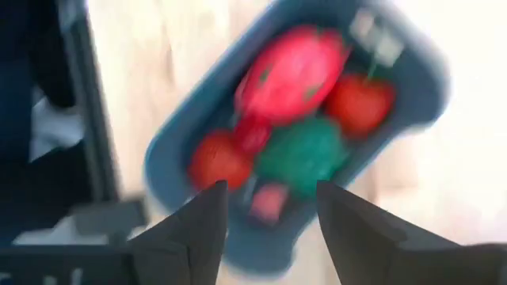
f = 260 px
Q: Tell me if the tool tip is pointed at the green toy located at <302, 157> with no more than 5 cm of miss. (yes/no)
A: Yes.
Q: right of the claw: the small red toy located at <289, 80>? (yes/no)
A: Yes.
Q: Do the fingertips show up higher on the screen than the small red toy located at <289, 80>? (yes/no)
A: No.
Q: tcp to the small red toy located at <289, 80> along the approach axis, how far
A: About 2.3 in.
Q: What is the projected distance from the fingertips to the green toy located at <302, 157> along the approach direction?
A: Still 2.1 in.
